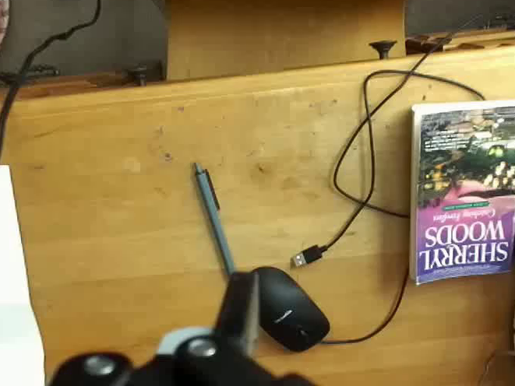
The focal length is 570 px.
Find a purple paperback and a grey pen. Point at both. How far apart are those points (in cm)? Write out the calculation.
Purple paperback: at (467, 132), depth ~ 51.4 cm
Grey pen: at (204, 181), depth ~ 55.3 cm
Gap in the image plane ~ 24.7 cm
Depth gap = 55.3 - 51.4 = 3.9 cm
Total distance = sqrt(gap in the image plane**2 + depth gap**2) = sqrt(24.7**2 + 3.9**2) = 25.0 cm
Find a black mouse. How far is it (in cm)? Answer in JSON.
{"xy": [294, 321], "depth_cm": 58.7}
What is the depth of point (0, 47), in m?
1.273
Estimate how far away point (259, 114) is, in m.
0.539
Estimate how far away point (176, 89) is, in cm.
52.9
